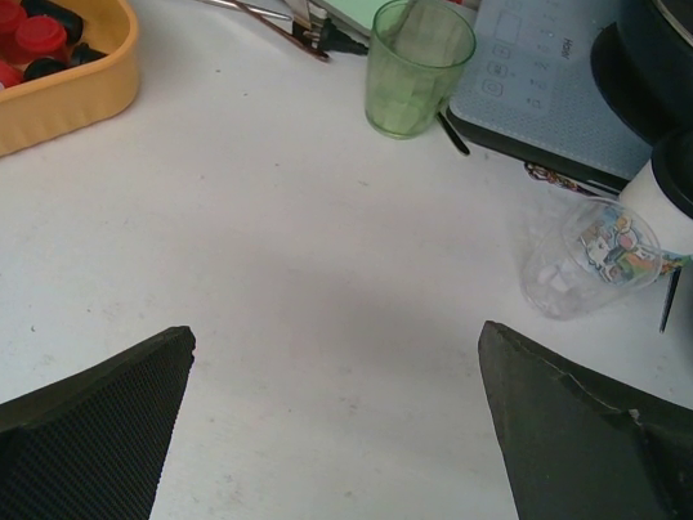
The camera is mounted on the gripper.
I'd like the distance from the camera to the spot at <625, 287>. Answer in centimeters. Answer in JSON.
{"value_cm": 33.7}
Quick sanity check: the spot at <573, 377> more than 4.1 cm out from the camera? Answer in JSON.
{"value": true}
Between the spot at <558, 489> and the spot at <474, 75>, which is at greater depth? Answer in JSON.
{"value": "spot at <474, 75>"}
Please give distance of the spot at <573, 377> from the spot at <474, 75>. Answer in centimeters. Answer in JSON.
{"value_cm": 39.6}
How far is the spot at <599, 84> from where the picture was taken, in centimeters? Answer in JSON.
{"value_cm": 46.1}
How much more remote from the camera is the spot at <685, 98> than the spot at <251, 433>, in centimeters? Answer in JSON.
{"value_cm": 6.1}
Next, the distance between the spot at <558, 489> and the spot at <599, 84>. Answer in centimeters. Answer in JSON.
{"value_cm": 45.6}
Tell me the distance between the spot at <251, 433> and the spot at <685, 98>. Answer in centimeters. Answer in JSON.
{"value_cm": 39.1}
